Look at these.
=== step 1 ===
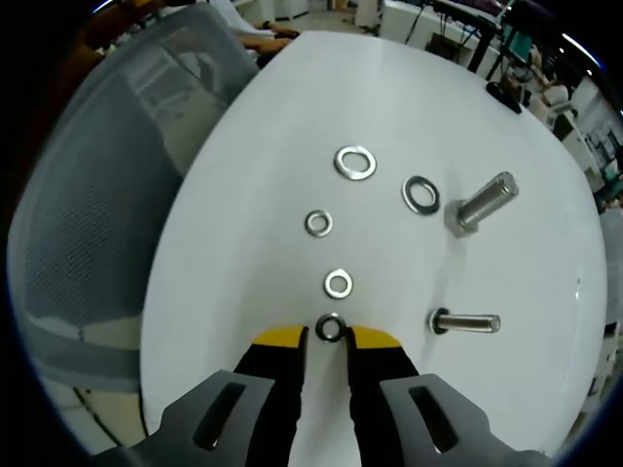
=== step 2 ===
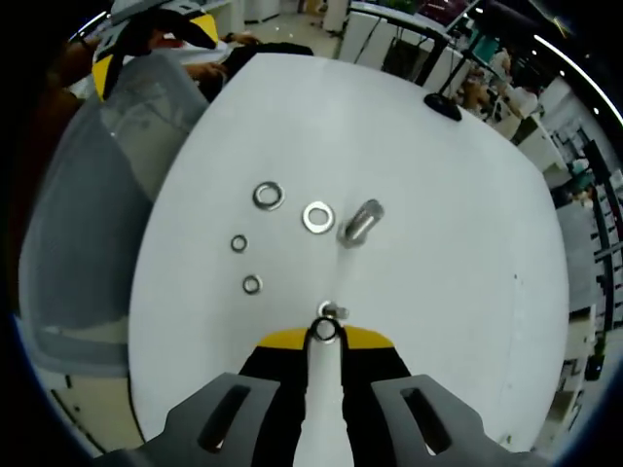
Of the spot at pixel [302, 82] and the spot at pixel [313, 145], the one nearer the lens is the spot at pixel [313, 145].
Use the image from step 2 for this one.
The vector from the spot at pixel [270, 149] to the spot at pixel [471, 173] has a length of 14.2in.
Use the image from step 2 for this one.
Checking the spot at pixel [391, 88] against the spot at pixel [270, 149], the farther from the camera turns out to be the spot at pixel [391, 88].
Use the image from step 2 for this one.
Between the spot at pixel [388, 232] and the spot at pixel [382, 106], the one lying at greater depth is the spot at pixel [382, 106].
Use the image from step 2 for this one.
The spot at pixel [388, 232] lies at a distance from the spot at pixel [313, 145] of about 5.9in.
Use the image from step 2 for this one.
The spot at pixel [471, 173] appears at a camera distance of 11.9in.
